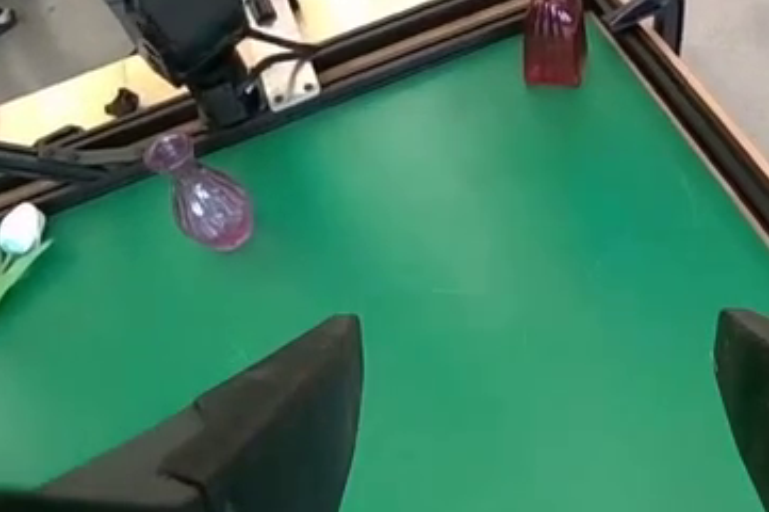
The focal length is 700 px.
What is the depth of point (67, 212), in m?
0.65
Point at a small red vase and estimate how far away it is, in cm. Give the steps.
Position in the image: (554, 20)
Edge pixels: (525, 22), (582, 22)
Apparent span = 582 − 525 = 57 px
Physical span ≈ 4.8 cm
Distance from the camera = focal length × physical span / apparent span = 700 × 4.8 / 57 = 58.9 cm
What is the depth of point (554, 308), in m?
0.52
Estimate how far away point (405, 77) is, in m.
0.68
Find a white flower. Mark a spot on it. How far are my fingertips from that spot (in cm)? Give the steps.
Where the fingertips would meet: pixel (530, 348), depth ≈ 10.9 cm
White flower: pixel (24, 222), depth ≈ 60.6 cm
Forward = object depth − fingertip depth = 60.6 − 10.9 = 49.7 cm
Right of the fingertips ≈ -39.6 cm
Down from the fingertips ≈ -2.4 cm
Straight-line distance = √(forward² + right² + down²) = √(49.7² + (-39.6)² + (-2.4)²) = 63.6 cm
